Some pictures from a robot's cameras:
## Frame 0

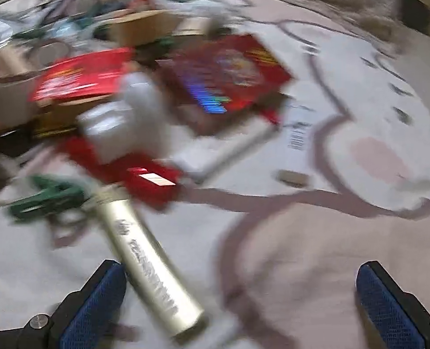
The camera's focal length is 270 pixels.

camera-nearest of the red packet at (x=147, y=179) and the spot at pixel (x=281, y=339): spot at pixel (x=281, y=339)
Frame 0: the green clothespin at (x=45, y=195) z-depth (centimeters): 12.2
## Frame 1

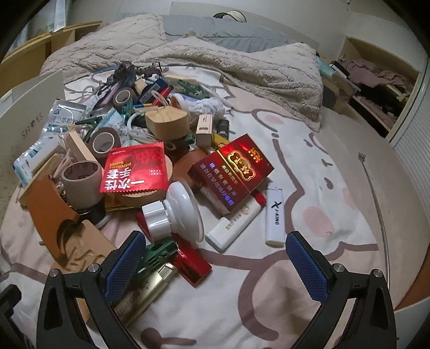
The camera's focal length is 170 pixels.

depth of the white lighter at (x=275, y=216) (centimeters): 16.3
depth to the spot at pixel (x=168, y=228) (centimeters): 11.2
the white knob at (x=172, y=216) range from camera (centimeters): 11.4
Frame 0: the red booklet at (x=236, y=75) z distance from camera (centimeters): 17.4
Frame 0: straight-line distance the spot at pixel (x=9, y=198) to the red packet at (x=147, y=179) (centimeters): 9.2
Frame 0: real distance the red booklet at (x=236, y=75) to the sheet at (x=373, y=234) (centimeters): 13.0
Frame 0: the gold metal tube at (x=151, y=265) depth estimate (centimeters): 11.0
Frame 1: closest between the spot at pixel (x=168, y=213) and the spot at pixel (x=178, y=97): spot at pixel (x=168, y=213)
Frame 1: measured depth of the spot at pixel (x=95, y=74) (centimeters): 36.7
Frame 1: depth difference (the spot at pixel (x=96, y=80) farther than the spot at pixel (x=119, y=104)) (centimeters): 11.7
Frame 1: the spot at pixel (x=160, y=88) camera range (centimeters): 24.8
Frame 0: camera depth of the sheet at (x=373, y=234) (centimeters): 12.5
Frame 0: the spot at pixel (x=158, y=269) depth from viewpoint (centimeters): 10.9
